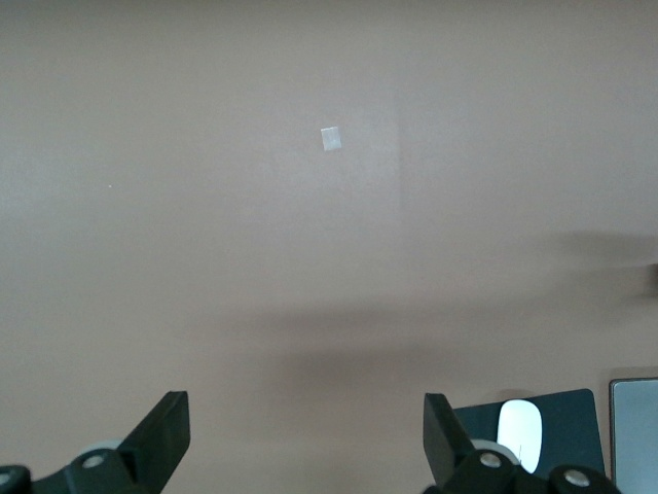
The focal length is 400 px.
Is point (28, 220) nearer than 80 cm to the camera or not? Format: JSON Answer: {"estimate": true}
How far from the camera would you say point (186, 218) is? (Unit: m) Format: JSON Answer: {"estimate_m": 0.575}
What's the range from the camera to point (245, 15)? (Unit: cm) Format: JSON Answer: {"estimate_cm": 54.2}
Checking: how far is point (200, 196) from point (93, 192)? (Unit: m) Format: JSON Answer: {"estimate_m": 0.164}
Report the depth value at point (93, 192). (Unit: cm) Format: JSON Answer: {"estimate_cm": 58.1}
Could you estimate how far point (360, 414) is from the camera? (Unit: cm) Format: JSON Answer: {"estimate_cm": 58.5}
